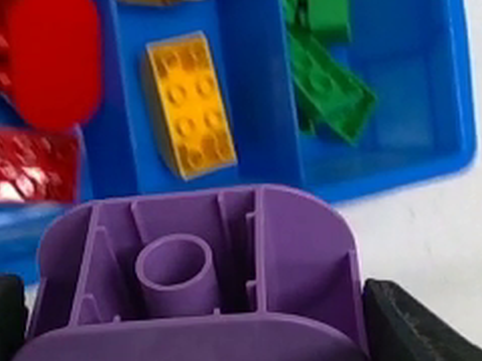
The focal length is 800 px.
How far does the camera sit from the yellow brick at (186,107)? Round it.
38 centimetres
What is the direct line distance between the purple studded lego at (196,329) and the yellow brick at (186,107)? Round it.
27 centimetres
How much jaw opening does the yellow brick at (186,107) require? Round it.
3 centimetres
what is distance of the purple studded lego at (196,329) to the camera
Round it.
12 centimetres
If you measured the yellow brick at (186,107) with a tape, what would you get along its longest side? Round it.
7 centimetres
